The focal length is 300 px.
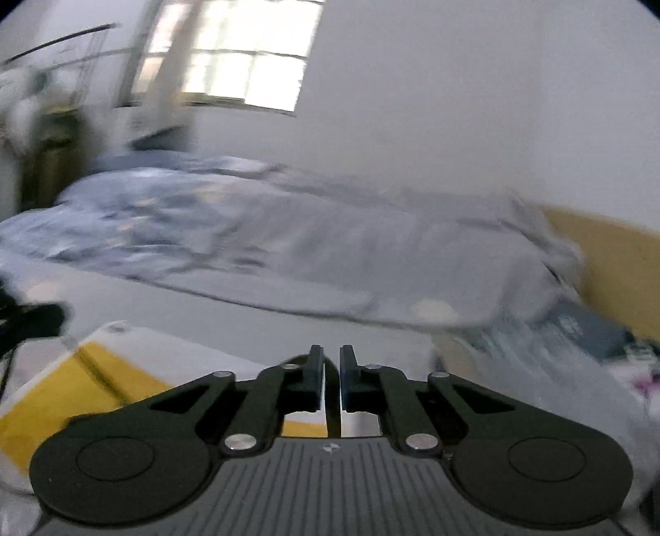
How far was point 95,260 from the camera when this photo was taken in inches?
21.63

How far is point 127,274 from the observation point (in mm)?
539

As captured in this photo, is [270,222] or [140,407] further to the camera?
[270,222]

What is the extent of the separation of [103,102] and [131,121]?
13.65 inches

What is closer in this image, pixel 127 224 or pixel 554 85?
pixel 127 224

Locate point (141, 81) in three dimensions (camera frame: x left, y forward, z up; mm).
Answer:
(981, 1130, 1028)

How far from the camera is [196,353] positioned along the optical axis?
352 mm

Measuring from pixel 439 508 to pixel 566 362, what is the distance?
0.464 metres

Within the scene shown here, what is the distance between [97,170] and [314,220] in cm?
111.6

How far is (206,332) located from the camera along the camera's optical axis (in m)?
0.441

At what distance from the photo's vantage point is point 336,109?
1.194 meters

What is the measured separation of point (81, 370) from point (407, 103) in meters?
1.422

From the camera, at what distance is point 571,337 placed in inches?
21.08

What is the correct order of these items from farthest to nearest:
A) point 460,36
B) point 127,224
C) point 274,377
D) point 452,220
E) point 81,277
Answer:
point 460,36, point 452,220, point 127,224, point 81,277, point 274,377

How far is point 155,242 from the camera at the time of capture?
27.28 inches

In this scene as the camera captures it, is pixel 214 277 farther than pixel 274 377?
Yes

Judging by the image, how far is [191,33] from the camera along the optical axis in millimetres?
965

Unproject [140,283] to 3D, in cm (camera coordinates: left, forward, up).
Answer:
(37.0, 52.2, -0.9)

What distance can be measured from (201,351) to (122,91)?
158.4cm

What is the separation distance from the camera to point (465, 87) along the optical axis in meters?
1.143

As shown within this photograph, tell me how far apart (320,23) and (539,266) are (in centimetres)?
135.3

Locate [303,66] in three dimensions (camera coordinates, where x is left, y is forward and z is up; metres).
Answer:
(0.118, 1.139, 0.953)

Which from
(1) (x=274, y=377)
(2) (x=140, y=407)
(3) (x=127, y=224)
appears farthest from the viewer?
(3) (x=127, y=224)
